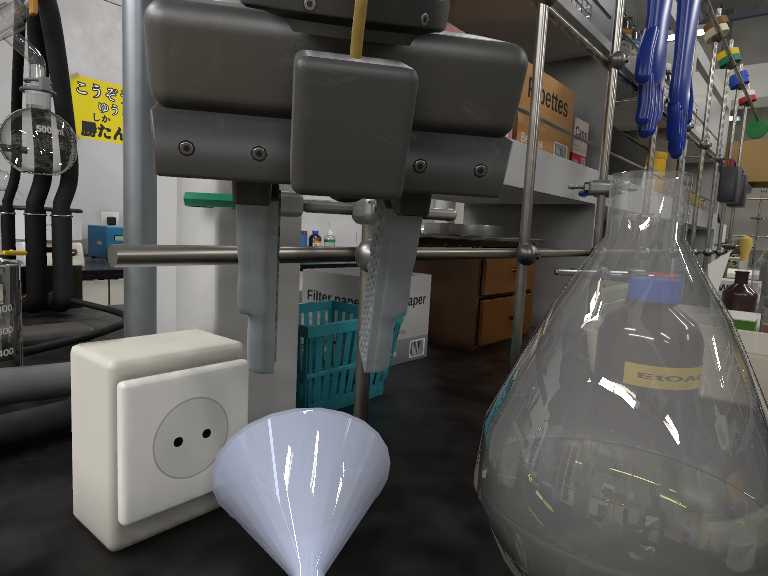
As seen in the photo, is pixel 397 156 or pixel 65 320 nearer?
pixel 397 156

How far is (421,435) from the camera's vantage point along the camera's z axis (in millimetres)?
501

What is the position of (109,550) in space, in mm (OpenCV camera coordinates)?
(-160, 153, 303)

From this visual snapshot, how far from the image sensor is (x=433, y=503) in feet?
1.236

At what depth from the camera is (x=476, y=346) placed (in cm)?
87.8

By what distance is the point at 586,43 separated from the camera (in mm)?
706

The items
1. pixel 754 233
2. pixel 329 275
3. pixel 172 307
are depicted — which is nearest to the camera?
pixel 172 307

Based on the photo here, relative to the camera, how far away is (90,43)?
235.1 centimetres

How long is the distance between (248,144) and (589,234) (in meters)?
0.988

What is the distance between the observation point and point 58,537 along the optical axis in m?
0.315

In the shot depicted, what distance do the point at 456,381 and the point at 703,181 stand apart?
6.902 ft

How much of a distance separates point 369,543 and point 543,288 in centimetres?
86.3

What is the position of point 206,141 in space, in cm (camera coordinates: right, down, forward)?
(-5.2, -4.3, 15.3)

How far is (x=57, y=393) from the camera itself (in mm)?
500

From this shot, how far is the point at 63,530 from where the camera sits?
32.3cm

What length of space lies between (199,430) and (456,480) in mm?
205

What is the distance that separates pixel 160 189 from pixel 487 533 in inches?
18.53

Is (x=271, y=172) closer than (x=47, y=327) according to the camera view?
Yes

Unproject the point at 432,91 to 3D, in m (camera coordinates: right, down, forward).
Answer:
(0.015, -0.059, 0.156)

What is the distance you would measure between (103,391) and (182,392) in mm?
42

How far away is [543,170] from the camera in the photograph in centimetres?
81.6

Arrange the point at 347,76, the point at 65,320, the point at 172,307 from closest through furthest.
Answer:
the point at 347,76, the point at 172,307, the point at 65,320
